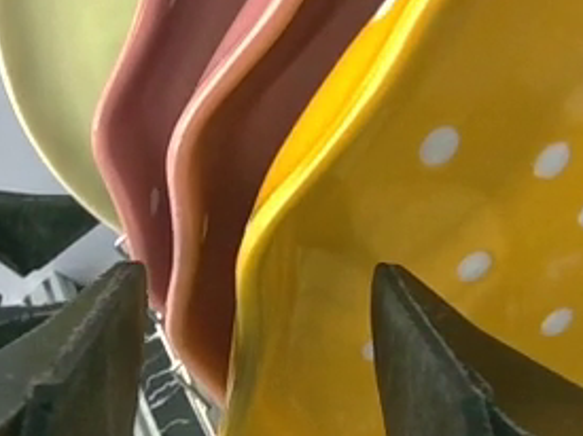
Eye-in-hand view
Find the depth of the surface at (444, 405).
0.089 m
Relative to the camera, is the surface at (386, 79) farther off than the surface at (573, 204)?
no
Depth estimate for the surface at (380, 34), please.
0.124 m
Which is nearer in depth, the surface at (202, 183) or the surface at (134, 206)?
the surface at (202, 183)
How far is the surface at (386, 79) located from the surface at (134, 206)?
0.087 m
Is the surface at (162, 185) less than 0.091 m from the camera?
no
